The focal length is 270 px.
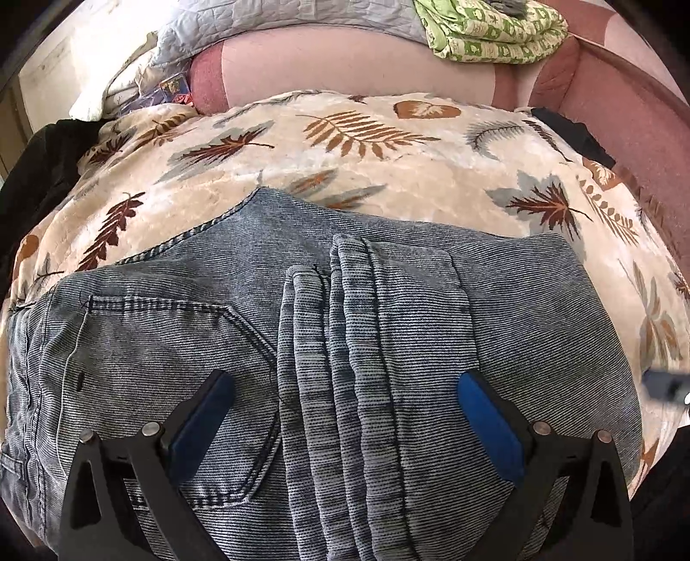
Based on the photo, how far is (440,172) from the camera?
0.685ft

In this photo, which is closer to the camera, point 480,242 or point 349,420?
point 349,420

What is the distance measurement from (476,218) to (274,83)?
1.548 feet

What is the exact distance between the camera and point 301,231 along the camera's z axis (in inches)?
5.71

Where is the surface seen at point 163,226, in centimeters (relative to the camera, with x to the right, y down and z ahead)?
(-14.8, -5.7, 17.6)

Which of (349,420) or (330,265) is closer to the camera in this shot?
(349,420)

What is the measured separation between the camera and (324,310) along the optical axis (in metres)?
0.112

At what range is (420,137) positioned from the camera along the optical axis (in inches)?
9.94

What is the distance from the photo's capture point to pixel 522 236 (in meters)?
0.174

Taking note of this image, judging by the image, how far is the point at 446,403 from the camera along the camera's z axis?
0.302 ft

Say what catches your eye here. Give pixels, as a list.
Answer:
- green patterned cloth (492, 30)
- grey quilt (280, 21)

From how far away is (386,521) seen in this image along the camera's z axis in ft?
0.218

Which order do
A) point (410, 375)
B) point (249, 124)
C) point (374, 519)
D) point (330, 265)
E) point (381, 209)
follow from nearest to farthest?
point (374, 519) < point (410, 375) < point (330, 265) < point (381, 209) < point (249, 124)

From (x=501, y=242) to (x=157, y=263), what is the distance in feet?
0.692

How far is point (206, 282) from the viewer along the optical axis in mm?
132

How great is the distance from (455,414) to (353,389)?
4.2 cm

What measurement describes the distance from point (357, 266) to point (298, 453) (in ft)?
0.265

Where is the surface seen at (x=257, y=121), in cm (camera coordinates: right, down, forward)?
(-11.9, -24.3, 29.5)
